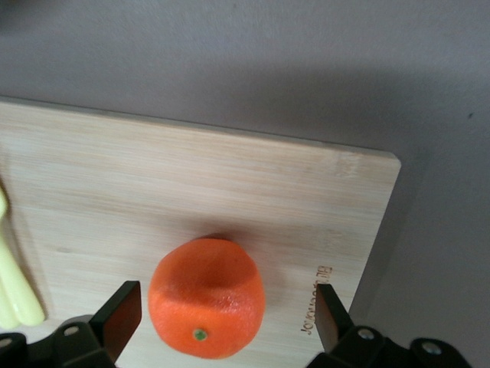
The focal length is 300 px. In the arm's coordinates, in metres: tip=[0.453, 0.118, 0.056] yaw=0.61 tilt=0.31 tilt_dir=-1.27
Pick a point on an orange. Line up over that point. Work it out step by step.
Orange: pixel (207, 299)
Spot straight below the gripper: (229, 297)
Gap right in the picture ≈ -0.012 m
Gap up in the picture ≈ 0.000 m
Picture right, in the arm's axes = (cos(yaw), sin(yaw)) = (cos(0.61), sin(0.61)) = (0.820, 0.573)
Picture up, in the arm's axes = (-sin(yaw), cos(yaw)) = (-0.573, 0.820)
Move = gap right × picture right + gap up × picture up = -0.012 × (0.820, 0.573) + 0.000 × (-0.573, 0.820) = (-0.010, -0.007) m
Goal = tip + move = (0.453, 0.118) + (-0.010, -0.007) = (0.443, 0.111) m
Length of the move = √((-0.010)² + (-0.007)²) = 0.012 m
Lined up before the move (within 0.02 m)? 0.012 < 0.02, so yes
